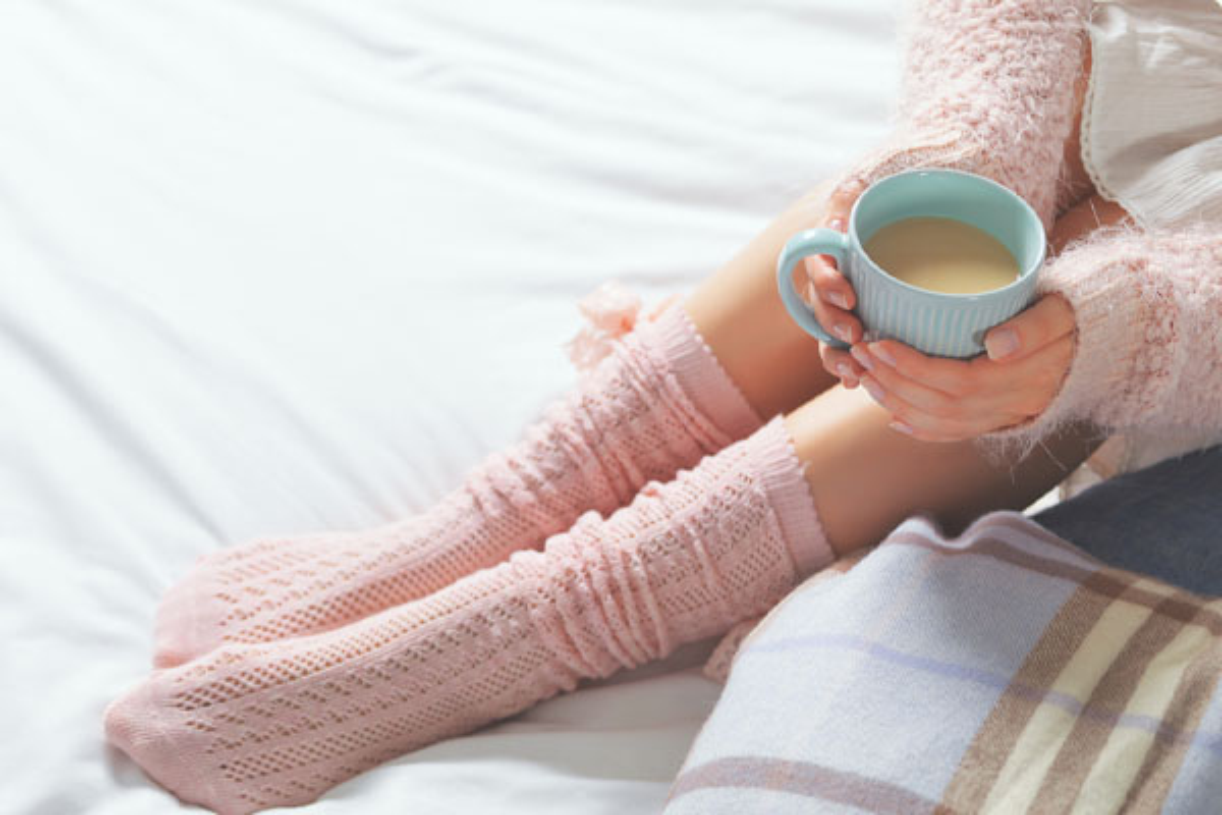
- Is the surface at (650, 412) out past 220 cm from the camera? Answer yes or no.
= no
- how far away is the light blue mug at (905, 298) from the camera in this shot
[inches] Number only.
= 33.9
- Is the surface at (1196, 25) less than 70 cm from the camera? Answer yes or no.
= no
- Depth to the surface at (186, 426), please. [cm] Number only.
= 117.6
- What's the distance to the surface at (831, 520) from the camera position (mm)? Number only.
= 1053
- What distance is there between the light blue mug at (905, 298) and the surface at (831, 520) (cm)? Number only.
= 22.3
